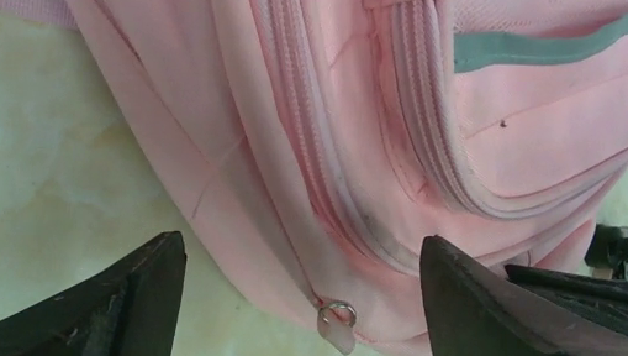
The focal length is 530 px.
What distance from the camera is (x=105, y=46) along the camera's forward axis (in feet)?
0.559

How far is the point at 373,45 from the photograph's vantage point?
0.457ft

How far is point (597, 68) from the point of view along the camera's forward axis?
20.7cm

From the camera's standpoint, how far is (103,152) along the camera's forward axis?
192mm

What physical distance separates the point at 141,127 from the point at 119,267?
0.269 feet

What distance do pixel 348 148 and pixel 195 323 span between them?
0.120 metres

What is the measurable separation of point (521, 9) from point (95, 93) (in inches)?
5.95

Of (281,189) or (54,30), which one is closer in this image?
(281,189)

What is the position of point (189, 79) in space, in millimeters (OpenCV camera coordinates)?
(-34, -27, 145)

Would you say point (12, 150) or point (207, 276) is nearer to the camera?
point (12, 150)

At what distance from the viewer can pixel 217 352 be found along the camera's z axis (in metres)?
0.228

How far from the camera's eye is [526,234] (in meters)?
0.210

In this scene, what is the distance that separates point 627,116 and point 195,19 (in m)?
0.187

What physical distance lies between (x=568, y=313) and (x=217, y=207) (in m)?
0.111

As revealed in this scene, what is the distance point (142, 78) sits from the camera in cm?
16.8

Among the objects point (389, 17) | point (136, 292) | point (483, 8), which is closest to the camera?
point (136, 292)

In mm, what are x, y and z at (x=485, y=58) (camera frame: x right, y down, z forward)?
(53, -37, 165)

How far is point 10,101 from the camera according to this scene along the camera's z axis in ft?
0.561

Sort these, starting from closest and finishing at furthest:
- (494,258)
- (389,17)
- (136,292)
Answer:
(136,292)
(389,17)
(494,258)

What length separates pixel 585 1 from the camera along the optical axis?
0.672 feet

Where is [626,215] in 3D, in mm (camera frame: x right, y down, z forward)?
(333, 40, 574)

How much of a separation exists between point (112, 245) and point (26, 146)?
0.046 meters

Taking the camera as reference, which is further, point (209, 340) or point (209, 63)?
point (209, 340)
